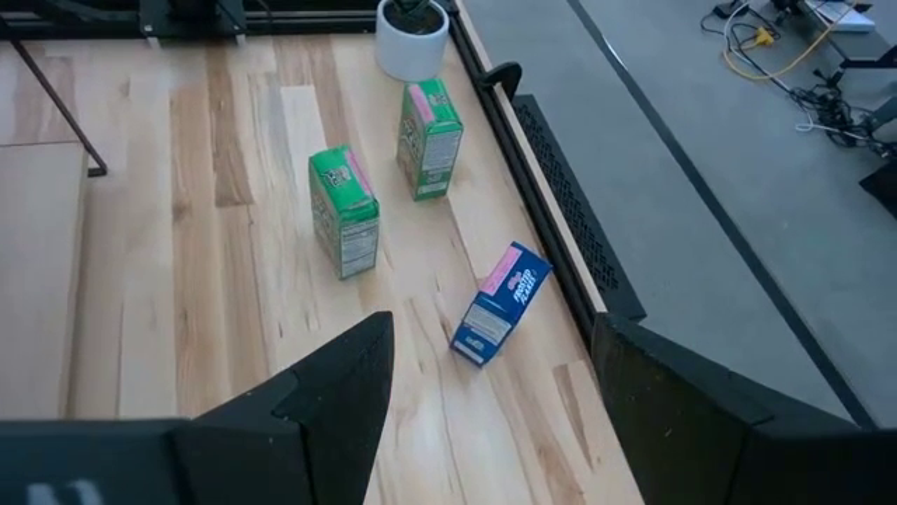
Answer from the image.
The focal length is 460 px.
(1) Advance the TCP 10 cm along its approach direction: would it remain short of the blue cereal box seen at [509, 288]?
Solution: yes
(2) Am I, at my fingertips, closer than 42 cm to the green cereal box seen at [344, 202]?
Solution: yes
(3) gripper to the blue cereal box seen at [509, 288]: go left or go right?
Solution: right
